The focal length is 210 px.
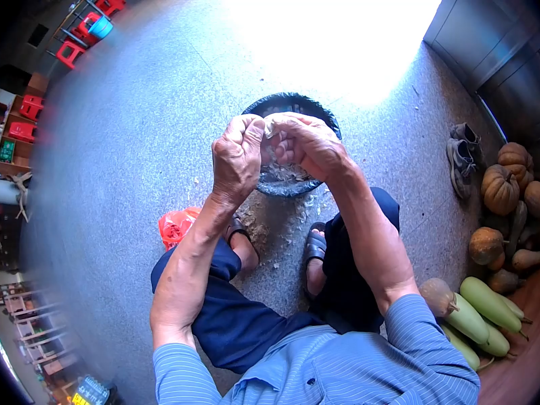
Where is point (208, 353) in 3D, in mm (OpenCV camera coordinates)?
(-126, 299, 322)

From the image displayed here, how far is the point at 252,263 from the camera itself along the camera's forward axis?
0.695m

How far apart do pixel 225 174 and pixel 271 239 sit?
0.542 meters

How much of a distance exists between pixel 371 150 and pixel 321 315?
1.995 feet

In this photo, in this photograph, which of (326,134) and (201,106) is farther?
(201,106)

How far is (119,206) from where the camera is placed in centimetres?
93.0

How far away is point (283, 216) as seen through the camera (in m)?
0.759

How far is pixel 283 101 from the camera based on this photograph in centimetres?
51.5

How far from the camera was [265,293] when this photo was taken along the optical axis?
0.747 meters

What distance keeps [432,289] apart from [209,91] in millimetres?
1245

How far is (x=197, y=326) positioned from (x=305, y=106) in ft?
1.881

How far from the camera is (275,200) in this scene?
2.509 ft

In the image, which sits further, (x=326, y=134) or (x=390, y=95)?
(x=390, y=95)

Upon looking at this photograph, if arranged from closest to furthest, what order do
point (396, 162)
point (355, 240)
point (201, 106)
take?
1. point (355, 240)
2. point (396, 162)
3. point (201, 106)

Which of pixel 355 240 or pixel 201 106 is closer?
pixel 355 240

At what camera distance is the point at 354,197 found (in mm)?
284

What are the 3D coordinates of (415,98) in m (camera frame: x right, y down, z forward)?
(0.647, -0.474, 0.682)

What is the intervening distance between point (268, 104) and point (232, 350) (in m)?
0.589

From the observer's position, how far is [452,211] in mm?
623

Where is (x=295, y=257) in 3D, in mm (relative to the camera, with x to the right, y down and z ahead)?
(92, 199, 742)

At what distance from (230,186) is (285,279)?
1.905 ft

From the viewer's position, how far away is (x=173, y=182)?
2.815 ft

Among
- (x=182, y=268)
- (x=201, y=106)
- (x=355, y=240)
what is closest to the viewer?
(x=182, y=268)
